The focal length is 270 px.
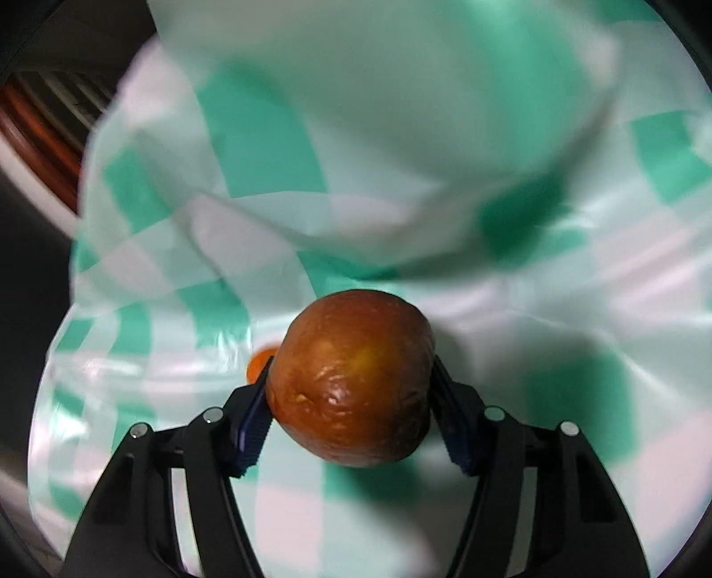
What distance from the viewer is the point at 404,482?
0.376ft

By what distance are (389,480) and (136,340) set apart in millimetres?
239

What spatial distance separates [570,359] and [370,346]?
0.103m

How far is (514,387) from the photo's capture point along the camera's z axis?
0.114 meters

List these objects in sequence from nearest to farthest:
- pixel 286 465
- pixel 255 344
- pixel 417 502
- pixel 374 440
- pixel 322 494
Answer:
pixel 374 440, pixel 417 502, pixel 322 494, pixel 286 465, pixel 255 344

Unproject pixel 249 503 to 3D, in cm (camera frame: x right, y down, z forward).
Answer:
(-7.8, 15.2, 14.5)

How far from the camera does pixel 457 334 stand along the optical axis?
14.1 centimetres

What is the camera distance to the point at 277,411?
3.39 inches

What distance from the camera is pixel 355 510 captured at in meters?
0.116

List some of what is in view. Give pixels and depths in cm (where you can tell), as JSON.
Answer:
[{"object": "reddish-brown apple", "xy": [352, 378], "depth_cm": 7.8}, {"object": "orange", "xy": [261, 364]}]

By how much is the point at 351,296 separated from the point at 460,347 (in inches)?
2.94

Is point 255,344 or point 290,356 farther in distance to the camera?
point 255,344

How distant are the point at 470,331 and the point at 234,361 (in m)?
0.161

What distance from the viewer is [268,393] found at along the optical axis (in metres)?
0.090

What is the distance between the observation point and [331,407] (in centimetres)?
7.7

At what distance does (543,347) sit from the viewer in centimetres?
11.2

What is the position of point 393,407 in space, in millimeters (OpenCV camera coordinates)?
(11, 34, 78)

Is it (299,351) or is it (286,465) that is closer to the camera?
(299,351)
